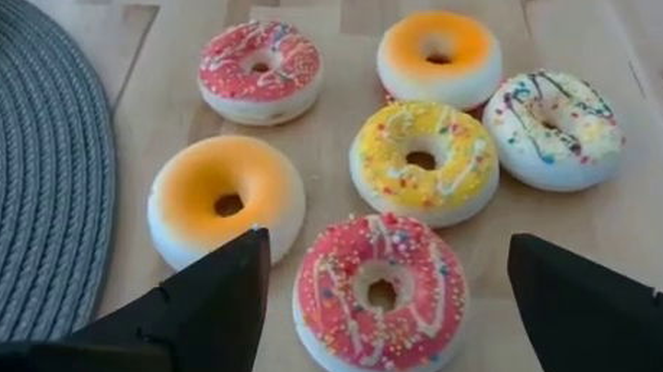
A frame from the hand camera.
Tell me the sideways offset of the red donut at [380, 348] relative to the end effector. Tell me briefly.
Looks like 0.3cm left.
What's the image-vertical offset of the red donut at [380, 348] from the gripper's line in the wrist camera? Tell me briefly.
Should be 2.7cm down.
